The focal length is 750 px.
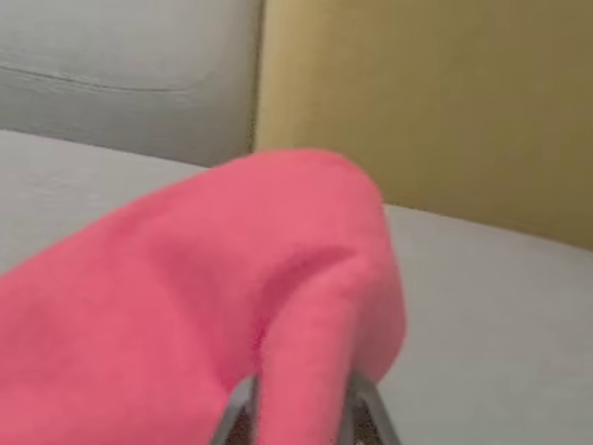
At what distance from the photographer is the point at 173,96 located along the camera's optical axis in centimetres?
53.5

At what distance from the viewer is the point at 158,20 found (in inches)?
22.84

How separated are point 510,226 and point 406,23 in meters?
0.153

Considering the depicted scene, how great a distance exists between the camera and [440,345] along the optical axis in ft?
0.942

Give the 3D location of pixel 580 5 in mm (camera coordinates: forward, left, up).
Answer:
(423, -153, 116)

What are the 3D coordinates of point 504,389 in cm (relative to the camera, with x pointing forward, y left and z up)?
(27.4, -7.8, -6.3)

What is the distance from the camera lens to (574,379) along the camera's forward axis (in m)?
0.293

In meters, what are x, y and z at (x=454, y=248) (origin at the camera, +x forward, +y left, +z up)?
(0.368, -0.077, -0.014)

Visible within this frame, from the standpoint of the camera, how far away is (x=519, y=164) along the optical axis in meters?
0.477

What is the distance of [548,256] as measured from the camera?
1.283 feet

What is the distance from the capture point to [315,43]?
1.535ft

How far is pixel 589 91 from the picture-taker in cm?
45.0

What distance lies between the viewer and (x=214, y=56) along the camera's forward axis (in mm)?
581

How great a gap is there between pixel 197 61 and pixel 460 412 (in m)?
0.382
